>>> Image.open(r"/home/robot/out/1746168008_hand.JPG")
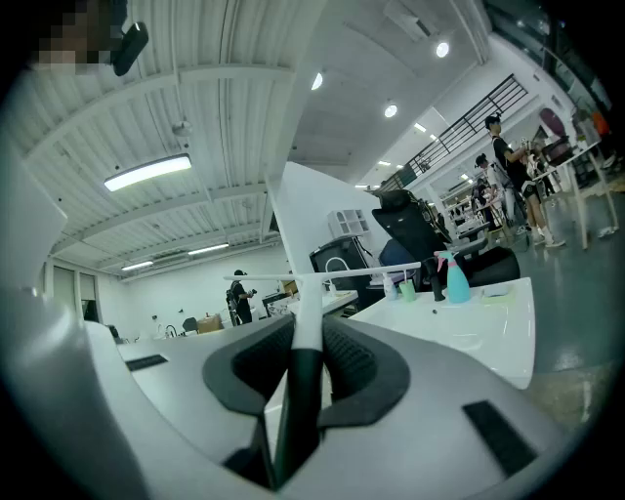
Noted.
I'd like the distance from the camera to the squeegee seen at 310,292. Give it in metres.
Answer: The depth at the squeegee seen at 310,292 is 0.12 m.
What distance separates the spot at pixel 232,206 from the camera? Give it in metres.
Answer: The spot at pixel 232,206 appears at a camera distance of 2.91 m.
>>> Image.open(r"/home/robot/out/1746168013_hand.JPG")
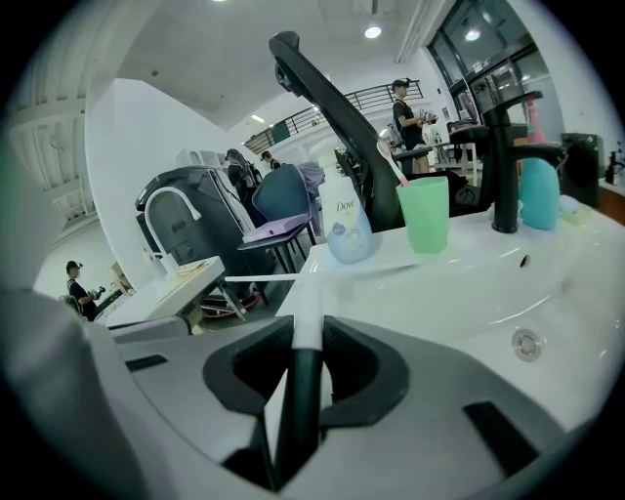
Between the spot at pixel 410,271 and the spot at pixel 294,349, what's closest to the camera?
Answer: For the spot at pixel 410,271 versus the spot at pixel 294,349, closer to the camera is the spot at pixel 294,349.
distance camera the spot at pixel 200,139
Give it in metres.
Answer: The distance between the lens and the spot at pixel 200,139 is 1.97 m.
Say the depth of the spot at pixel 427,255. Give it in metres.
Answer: From where the picture was taken, the spot at pixel 427,255 is about 0.17 m away.
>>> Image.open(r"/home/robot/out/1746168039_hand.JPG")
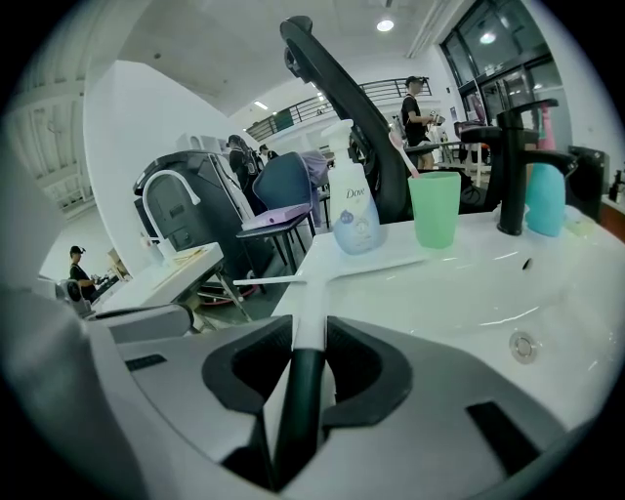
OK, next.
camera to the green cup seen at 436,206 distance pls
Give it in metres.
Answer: The distance from the camera to the green cup seen at 436,206 comes out to 0.14 m.
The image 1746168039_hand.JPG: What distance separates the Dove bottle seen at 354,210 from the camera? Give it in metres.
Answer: The Dove bottle seen at 354,210 sits 0.17 m from the camera.
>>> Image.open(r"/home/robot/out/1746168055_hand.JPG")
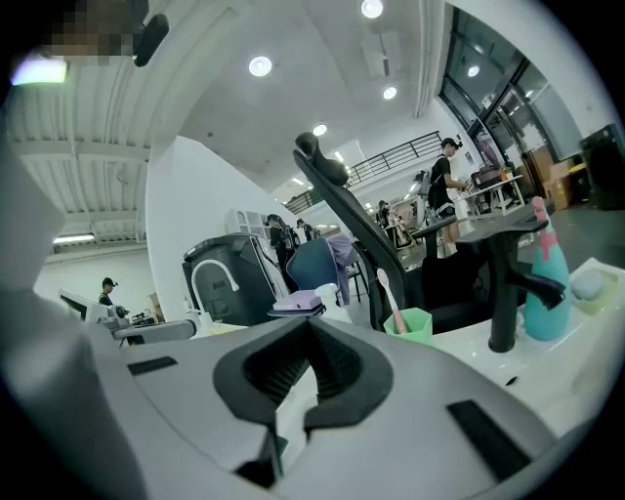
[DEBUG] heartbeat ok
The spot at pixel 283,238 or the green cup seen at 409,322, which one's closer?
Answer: Of the two, the green cup seen at 409,322 and the spot at pixel 283,238, the one nearest the camera is the green cup seen at 409,322.
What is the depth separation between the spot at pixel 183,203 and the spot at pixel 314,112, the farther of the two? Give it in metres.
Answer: The difference in camera distance, the spot at pixel 314,112 minus the spot at pixel 183,203, is 2.17 m.
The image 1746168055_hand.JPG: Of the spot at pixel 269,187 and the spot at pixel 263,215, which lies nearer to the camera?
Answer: Comparing the spot at pixel 269,187 with the spot at pixel 263,215, the nearer to the camera is the spot at pixel 263,215.
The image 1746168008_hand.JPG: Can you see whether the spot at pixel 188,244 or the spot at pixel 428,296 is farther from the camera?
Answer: Between the spot at pixel 188,244 and the spot at pixel 428,296, the more distant from the lens is the spot at pixel 188,244.
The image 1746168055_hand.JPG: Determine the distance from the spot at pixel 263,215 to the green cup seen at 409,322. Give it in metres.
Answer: In the real scene, the spot at pixel 263,215 and the green cup seen at 409,322 are separated by 3.23 m, point to point.
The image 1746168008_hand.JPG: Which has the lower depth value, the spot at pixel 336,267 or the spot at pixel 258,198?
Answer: Out of the spot at pixel 336,267 and the spot at pixel 258,198, closest to the camera is the spot at pixel 336,267.
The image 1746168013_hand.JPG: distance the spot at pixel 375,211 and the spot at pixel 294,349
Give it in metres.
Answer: The distance of the spot at pixel 375,211 from the spot at pixel 294,349 is about 0.33 m.
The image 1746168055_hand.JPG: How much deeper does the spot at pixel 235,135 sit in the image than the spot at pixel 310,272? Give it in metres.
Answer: The additional distance from the camera to the spot at pixel 235,135, beyond the spot at pixel 310,272, is 2.80 m.
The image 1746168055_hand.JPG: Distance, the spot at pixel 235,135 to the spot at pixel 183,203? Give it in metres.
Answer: The direct distance between the spot at pixel 235,135 and the spot at pixel 183,203 works out to 3.79 m.
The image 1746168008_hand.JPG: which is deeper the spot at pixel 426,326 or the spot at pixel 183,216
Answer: Between the spot at pixel 426,326 and the spot at pixel 183,216, the one lying at greater depth is the spot at pixel 183,216.
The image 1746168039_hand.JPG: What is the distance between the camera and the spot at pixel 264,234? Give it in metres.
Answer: The photo places the spot at pixel 264,234 at a depth of 0.71 m.
